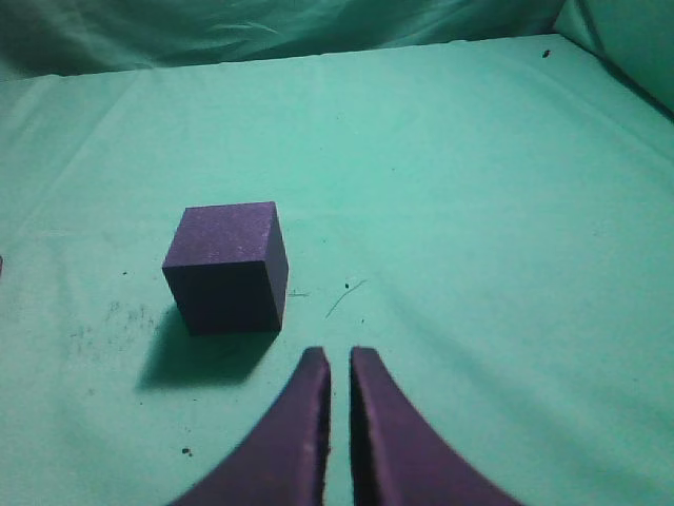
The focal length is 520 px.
**Question:** How far forward is the cube block seen at (226, 268), measured from the fingertips along where the gripper points? Measure in centimetres. Format: JSON
**Answer:** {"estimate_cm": 14.6}

**Question:** Which direction, left or right, aligns the end effector with the cube block seen at (226, 268)? Format: JSON
**Answer:** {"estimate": "left"}

